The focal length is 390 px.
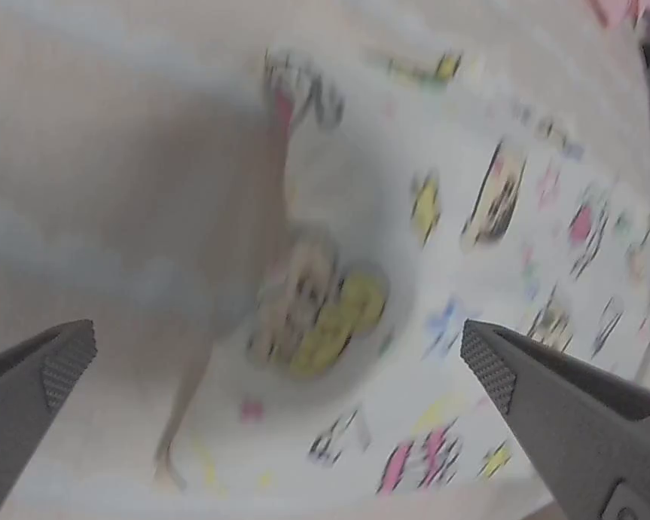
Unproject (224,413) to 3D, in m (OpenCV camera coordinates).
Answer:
(-0.030, 0.050, 0.124)

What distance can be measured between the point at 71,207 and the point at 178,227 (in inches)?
1.43

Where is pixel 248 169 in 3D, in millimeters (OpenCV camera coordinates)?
(-29, -33, 142)

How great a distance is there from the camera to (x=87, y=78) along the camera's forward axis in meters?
0.104

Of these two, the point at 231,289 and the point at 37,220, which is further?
the point at 231,289

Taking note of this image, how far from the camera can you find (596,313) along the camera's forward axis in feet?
0.728

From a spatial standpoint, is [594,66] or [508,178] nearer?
[508,178]

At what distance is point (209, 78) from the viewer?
12.9 centimetres

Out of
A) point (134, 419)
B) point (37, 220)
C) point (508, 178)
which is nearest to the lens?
point (37, 220)

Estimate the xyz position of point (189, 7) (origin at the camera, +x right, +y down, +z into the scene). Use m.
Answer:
(-0.051, -0.093, 0.119)

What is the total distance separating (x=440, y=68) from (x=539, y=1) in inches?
7.62

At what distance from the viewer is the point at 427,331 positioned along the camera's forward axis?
142mm

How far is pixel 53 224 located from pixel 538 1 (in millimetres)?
392

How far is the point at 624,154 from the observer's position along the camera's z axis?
0.399m

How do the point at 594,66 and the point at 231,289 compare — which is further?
the point at 594,66

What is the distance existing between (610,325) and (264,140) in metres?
0.241

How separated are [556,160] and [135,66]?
0.218 meters

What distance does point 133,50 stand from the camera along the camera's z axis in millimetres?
111

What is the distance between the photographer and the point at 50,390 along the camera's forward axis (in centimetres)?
7.5

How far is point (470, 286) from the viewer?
15.5 centimetres

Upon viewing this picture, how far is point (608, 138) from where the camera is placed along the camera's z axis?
0.363 metres

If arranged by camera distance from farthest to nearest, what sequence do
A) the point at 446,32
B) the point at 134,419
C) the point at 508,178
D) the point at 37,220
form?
the point at 446,32
the point at 508,178
the point at 134,419
the point at 37,220

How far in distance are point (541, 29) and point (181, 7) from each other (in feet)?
1.017
